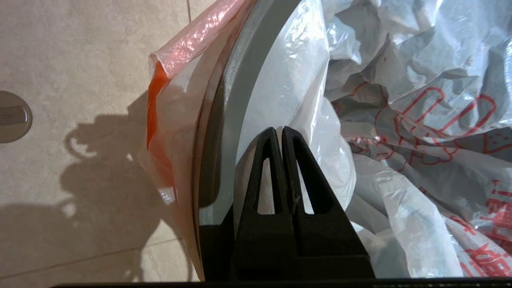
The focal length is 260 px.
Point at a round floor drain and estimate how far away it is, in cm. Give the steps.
Location: (15, 110)
Edges: (16, 95), (16, 139)
Size in the image = 139 - 95 = 44 px
Physical size ≈ 5.2 cm
Depth = focal length × physical size / size in the image = 260 × 5.2 / 44 = 30.7 cm
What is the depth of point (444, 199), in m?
0.207
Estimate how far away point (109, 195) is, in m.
0.330
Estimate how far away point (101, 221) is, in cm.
32.8
